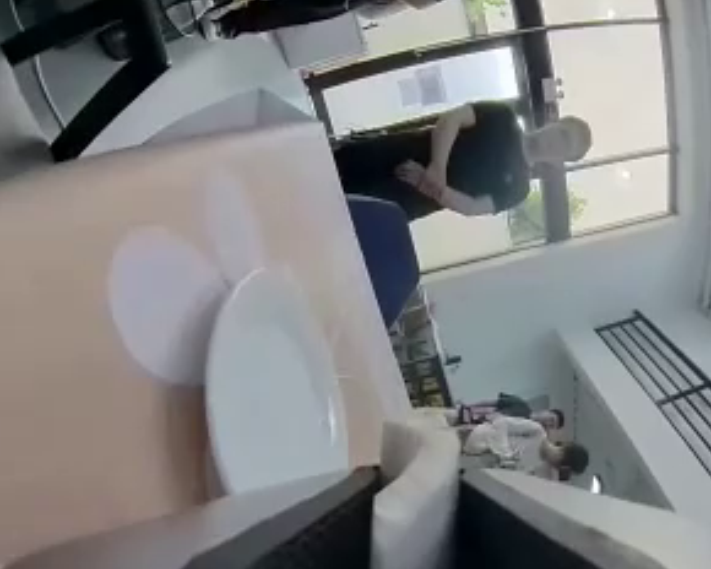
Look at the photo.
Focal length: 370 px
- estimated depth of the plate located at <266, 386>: 0.6 ft.
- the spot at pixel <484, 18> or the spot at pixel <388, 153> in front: The spot at pixel <388, 153>.
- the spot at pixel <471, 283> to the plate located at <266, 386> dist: 14.8 ft.
